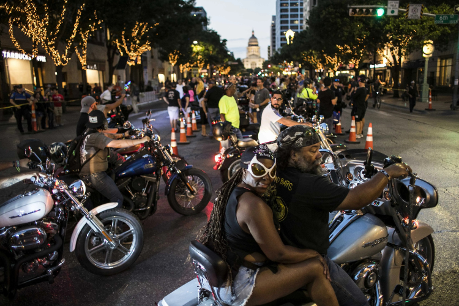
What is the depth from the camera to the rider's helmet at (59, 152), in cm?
591.8
